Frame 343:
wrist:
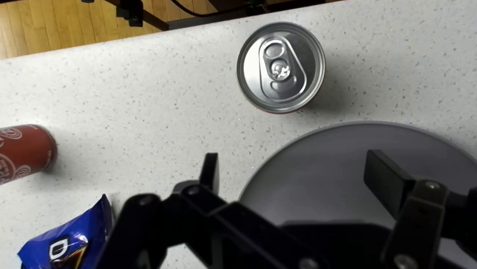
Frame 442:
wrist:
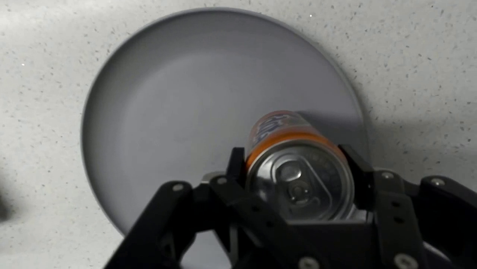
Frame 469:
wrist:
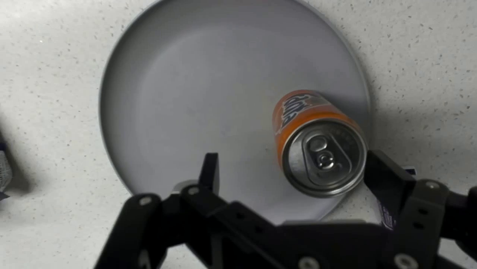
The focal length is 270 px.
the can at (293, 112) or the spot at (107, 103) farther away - The spot at (107, 103).
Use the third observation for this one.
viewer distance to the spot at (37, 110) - 300 millimeters.
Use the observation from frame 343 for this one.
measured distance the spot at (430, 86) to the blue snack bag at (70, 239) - 383 millimeters.
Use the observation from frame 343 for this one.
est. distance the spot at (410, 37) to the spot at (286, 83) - 155 millimeters.
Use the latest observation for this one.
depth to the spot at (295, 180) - 175 millimeters.
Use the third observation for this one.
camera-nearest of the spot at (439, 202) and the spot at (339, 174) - The spot at (439, 202).
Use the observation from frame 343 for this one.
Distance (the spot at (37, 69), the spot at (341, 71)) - 328 millimeters.
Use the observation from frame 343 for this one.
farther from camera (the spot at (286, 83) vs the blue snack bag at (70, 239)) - The blue snack bag at (70, 239).
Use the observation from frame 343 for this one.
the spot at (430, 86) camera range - 247 millimeters.
